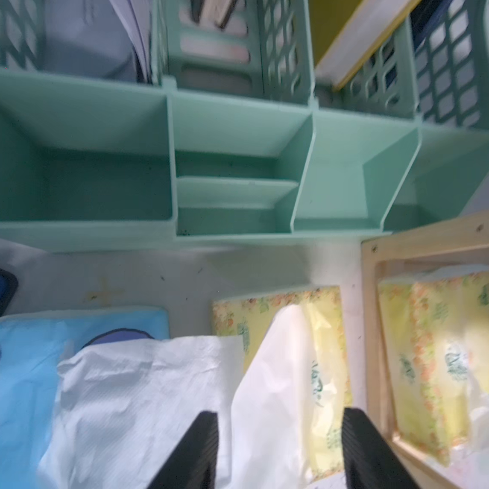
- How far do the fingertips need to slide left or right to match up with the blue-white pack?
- 13.9 cm to the left, approximately.
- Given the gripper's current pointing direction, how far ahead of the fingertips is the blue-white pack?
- That'd be 4.3 cm.
